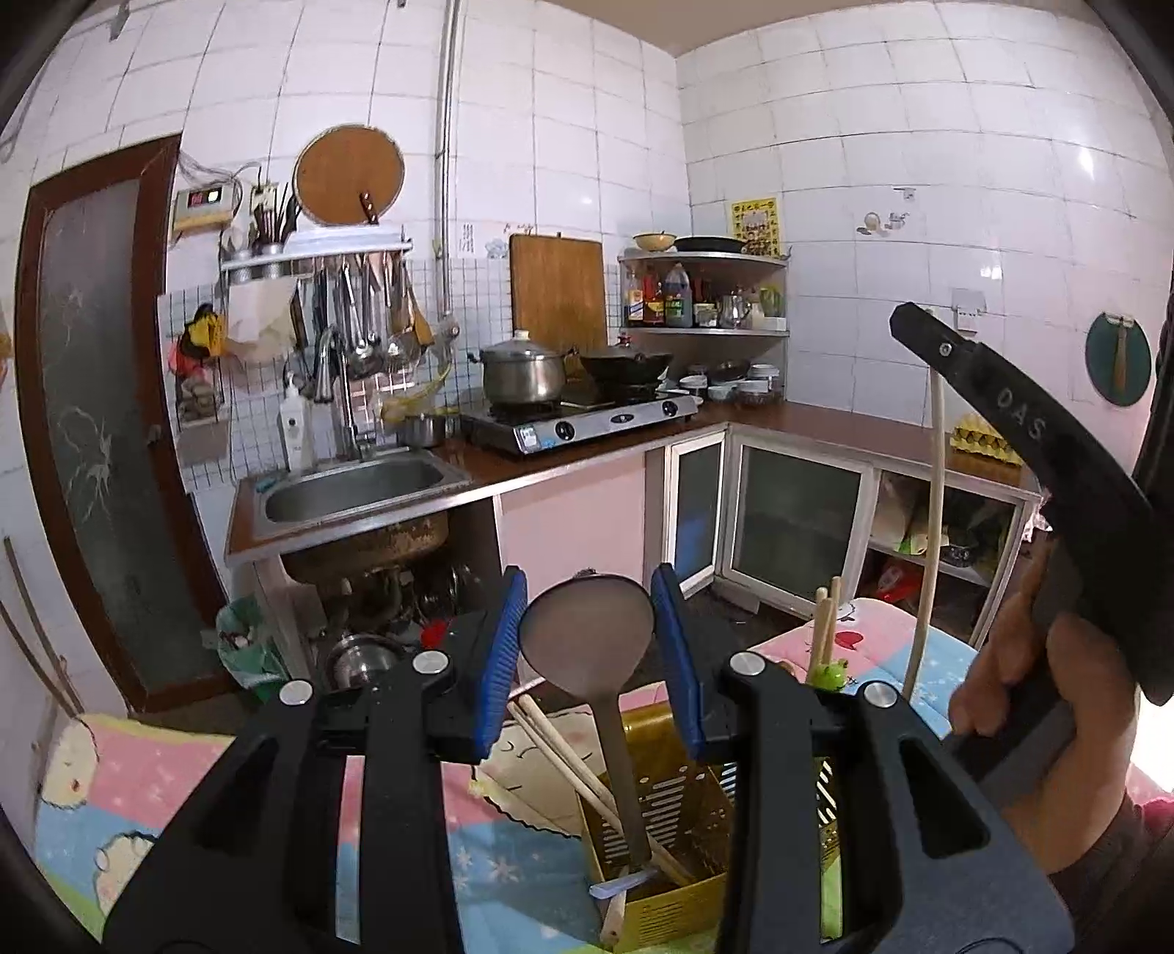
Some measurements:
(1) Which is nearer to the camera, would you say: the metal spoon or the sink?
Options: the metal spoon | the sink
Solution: the metal spoon
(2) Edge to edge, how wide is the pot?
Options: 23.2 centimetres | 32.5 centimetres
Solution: 23.2 centimetres
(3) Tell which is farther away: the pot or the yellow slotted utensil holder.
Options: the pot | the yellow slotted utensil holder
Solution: the pot
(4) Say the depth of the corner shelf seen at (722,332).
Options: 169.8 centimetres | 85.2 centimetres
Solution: 169.8 centimetres
